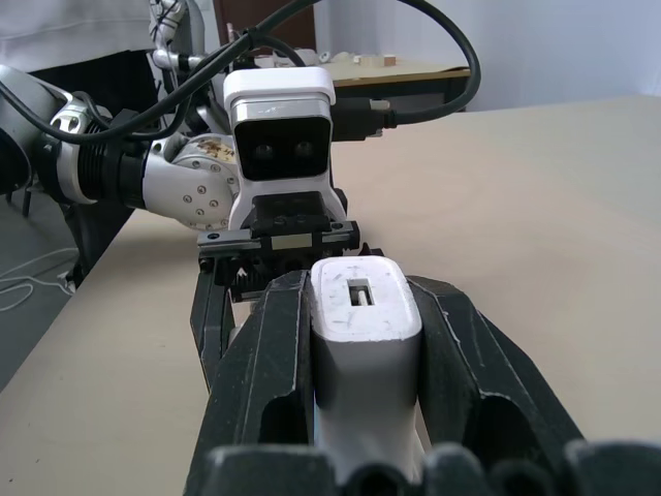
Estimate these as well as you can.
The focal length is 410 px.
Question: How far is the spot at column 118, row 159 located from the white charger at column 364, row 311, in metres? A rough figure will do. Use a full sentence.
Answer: A straight line from the spot at column 118, row 159 to the white charger at column 364, row 311 would be 0.25 m long.

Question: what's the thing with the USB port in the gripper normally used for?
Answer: It's normally used to charge devices such as phones over a USB cable.

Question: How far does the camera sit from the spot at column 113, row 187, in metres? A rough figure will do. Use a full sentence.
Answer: The distance between the camera and the spot at column 113, row 187 comes out to 0.28 m.

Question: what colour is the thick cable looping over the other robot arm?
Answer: The thick cable is black.

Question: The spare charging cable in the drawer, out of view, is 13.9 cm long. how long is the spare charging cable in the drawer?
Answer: 13.9 cm

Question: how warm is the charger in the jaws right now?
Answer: Can't tell its temperature from a photo.

